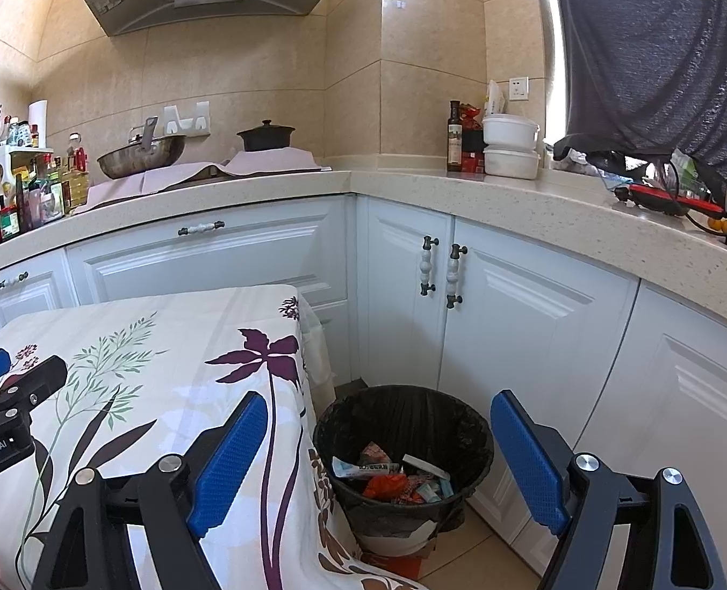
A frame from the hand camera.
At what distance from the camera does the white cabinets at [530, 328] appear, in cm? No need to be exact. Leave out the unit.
45
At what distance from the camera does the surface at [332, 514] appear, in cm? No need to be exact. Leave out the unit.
38
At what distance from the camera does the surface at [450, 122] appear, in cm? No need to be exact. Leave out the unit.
92
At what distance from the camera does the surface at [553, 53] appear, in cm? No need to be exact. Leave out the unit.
77
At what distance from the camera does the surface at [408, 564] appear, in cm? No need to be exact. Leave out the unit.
51
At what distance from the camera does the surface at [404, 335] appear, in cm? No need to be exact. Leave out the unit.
80
